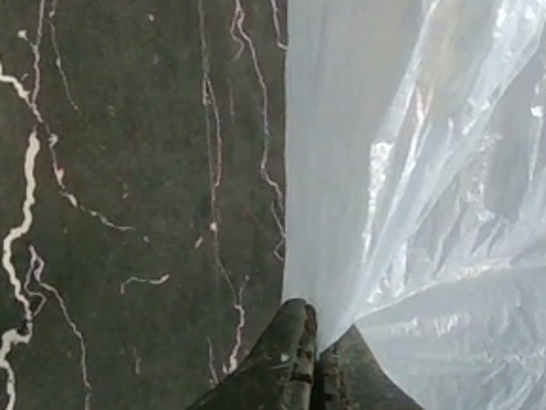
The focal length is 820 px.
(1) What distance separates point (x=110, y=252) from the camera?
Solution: 16.2 centimetres.
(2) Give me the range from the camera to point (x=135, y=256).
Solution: Approximately 16.8 centimetres.
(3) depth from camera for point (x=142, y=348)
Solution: I'd say 17.3 centimetres.
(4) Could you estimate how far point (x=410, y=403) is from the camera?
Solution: I'd say 9.5 centimetres.
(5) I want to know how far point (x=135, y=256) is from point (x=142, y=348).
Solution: 2.0 centimetres
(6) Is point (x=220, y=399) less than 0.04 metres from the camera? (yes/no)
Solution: no
